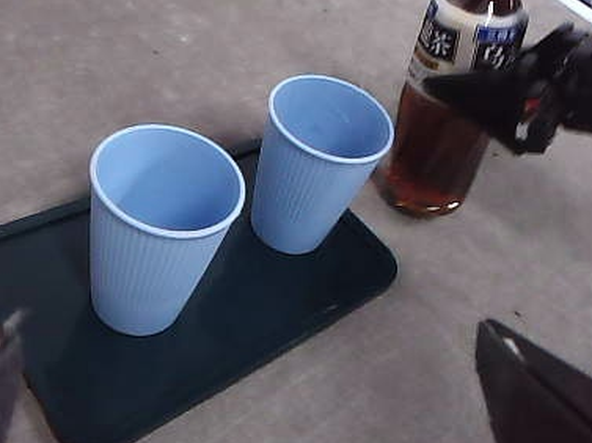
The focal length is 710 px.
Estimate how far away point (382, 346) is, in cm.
47.8
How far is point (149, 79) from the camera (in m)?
0.62
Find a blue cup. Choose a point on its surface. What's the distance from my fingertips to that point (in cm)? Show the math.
Where the fingertips would meet: at (256, 345), depth: about 12.3 cm
Blue cup: at (327, 134), depth: about 49.9 cm
Ahead = object depth - fingertip depth = 49.9 - 12.3 = 37.6 cm
Right of the fingertips: about 5.3 cm
Down from the fingertips: about -5.7 cm
Distance = sqrt(ahead^2 + right^2 + down^2) = sqrt(37.6^2 + 5.3^2 + (-5.7)^2) = 38.4 cm
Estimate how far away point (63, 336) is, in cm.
41.7
